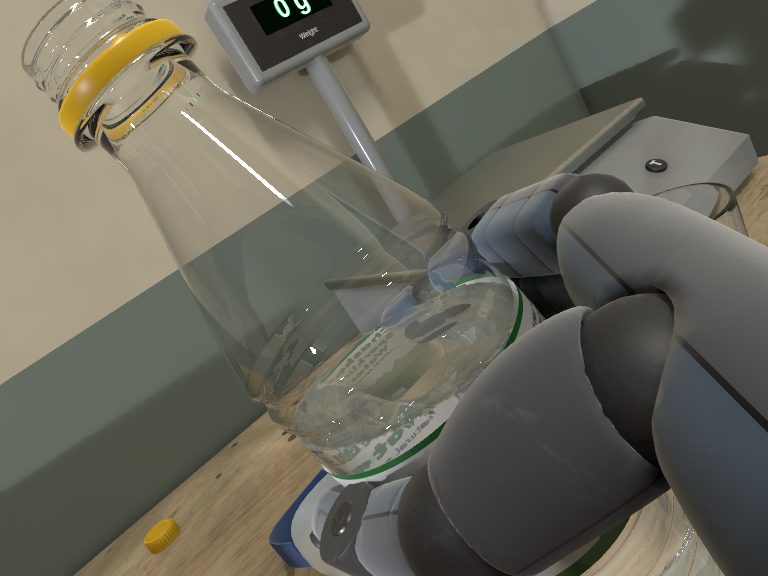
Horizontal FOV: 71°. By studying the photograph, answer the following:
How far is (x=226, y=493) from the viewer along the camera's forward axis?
0.530 meters

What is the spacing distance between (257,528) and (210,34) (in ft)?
1.814

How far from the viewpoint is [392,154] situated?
0.774 m

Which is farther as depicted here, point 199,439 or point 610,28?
point 610,28

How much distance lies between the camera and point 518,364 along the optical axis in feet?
0.248

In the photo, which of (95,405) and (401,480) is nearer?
(401,480)

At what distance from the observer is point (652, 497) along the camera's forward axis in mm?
70

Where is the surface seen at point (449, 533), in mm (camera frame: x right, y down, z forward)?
(10, 37, 81)

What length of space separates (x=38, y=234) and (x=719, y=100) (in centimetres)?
93.0

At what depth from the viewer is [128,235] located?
598 mm

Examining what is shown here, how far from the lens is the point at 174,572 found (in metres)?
0.455

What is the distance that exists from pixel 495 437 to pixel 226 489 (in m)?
0.526

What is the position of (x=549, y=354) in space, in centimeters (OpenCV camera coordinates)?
(2.2, 0.9, 7.2)

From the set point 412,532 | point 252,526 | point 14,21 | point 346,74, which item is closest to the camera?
point 412,532

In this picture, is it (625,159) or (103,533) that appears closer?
(625,159)

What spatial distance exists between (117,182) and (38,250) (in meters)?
0.107

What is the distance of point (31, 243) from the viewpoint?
21.77 inches

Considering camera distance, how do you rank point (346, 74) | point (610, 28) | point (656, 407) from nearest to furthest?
1. point (656, 407)
2. point (346, 74)
3. point (610, 28)

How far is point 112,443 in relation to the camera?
0.584m

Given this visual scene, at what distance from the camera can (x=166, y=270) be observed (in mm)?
617

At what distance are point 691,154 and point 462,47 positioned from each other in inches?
18.35

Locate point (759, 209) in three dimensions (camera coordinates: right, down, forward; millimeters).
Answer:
(313, -65, 452)
